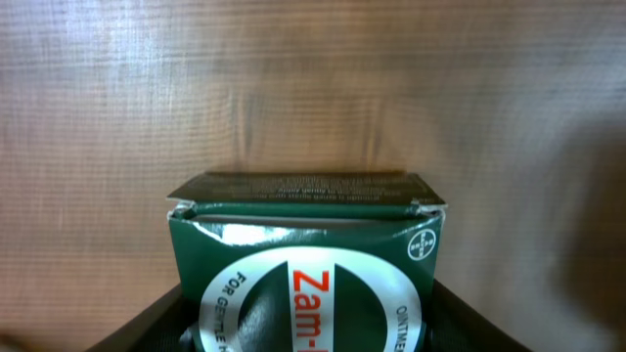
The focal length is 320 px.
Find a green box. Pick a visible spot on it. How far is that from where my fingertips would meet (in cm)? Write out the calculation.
Where the fingertips would meet: at (312, 289), depth: about 9.5 cm
Green box: at (305, 247), depth: about 6.8 cm
Ahead = object depth - fingertip depth = 6.8 - 9.5 = -2.7 cm
Right of the fingertips: about -0.1 cm
Down from the fingertips: about -1.8 cm
Distance = sqrt(ahead^2 + right^2 + down^2) = sqrt((-2.7)^2 + (-0.1)^2 + (-1.8)^2) = 3.2 cm
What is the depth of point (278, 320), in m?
0.076
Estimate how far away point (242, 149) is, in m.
0.091
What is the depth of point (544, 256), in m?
0.104
